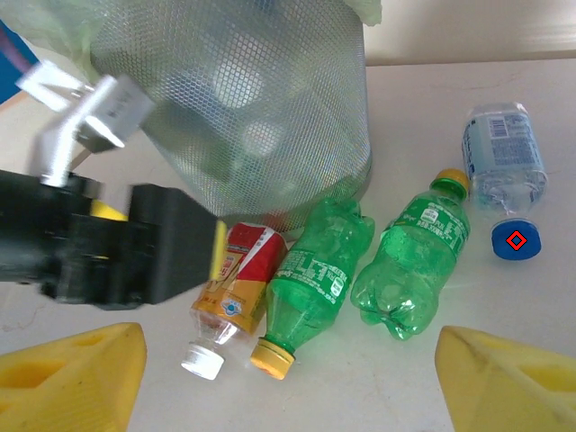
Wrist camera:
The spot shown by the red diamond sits 25.0 centimetres from the gripper's fingertips.
